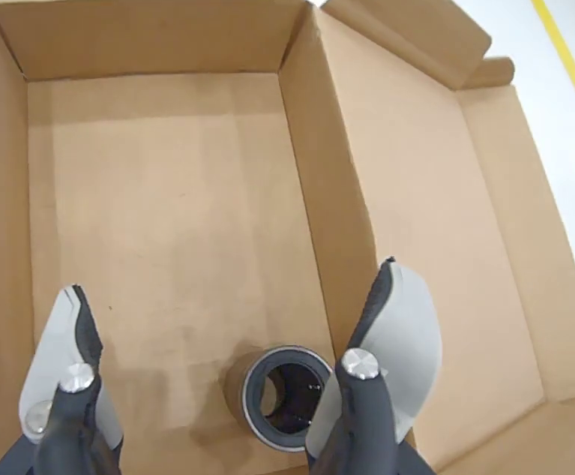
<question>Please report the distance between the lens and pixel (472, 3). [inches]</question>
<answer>58.7 inches</answer>
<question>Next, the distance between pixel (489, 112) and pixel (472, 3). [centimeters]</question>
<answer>142.0 centimeters</answer>
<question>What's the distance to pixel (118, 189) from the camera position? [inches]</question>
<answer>9.9 inches</answer>
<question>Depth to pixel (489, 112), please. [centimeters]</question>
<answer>39.7 centimeters</answer>
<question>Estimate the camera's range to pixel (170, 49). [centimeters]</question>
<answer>27.3 centimeters</answer>
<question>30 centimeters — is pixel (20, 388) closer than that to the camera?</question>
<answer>Yes</answer>
